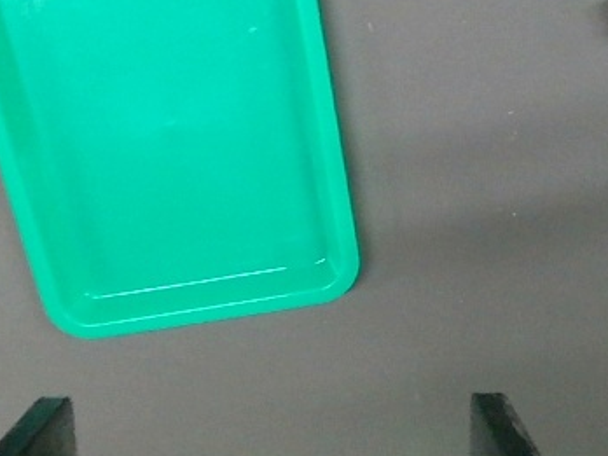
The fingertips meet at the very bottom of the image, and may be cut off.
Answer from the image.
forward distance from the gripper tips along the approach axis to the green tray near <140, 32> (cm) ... 37.1
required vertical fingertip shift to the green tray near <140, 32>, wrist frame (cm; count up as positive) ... 14.7
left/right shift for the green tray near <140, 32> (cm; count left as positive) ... 12.7
